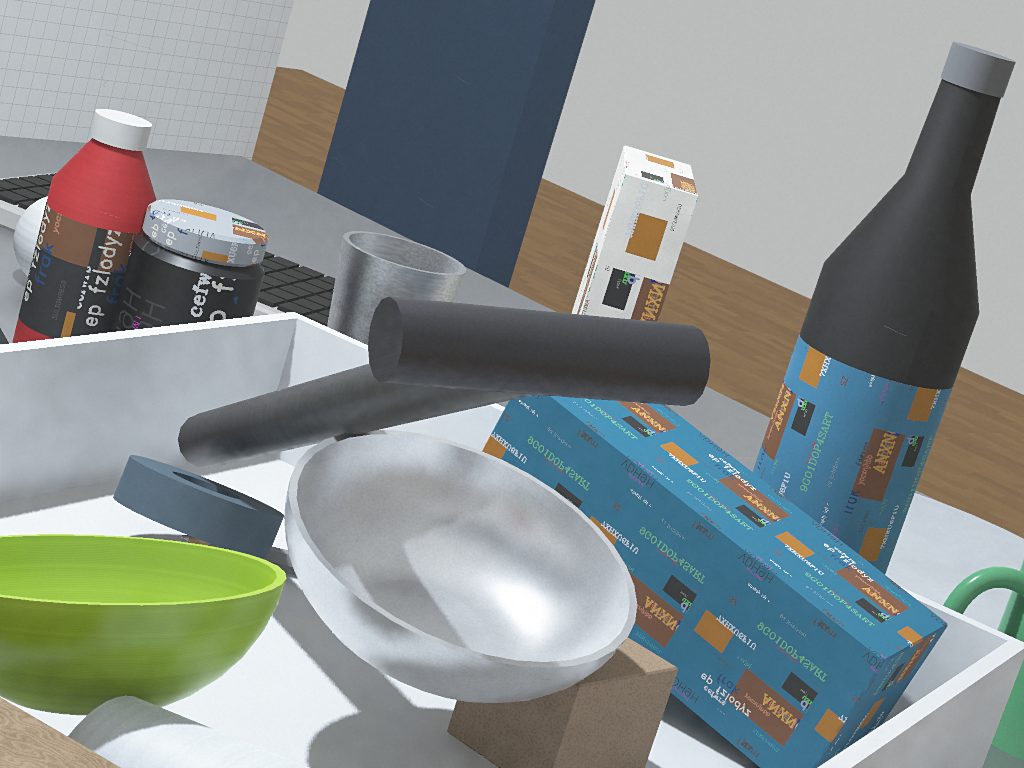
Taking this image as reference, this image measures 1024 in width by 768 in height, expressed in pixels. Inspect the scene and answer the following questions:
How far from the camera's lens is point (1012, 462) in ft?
15.965

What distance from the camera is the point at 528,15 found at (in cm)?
327.9

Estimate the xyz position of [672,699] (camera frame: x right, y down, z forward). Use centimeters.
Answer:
(7.0, 13.8, 97.5)

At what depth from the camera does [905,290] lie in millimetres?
1010

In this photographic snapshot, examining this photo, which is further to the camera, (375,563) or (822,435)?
(822,435)

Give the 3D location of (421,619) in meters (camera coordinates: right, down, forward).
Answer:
(-0.034, 0.089, 0.839)

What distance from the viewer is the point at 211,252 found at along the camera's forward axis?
1.108m

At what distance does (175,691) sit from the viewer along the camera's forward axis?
690 millimetres

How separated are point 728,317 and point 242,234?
437.9cm

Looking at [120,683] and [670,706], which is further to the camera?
[670,706]

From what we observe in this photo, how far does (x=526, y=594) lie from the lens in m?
0.866

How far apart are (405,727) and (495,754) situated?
0.123ft

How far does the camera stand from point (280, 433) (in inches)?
35.21

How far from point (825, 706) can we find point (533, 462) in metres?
0.164

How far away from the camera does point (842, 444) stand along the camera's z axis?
102.8 cm

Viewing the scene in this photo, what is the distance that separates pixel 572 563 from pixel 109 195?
1.325 feet

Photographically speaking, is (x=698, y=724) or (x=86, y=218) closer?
(x=698, y=724)
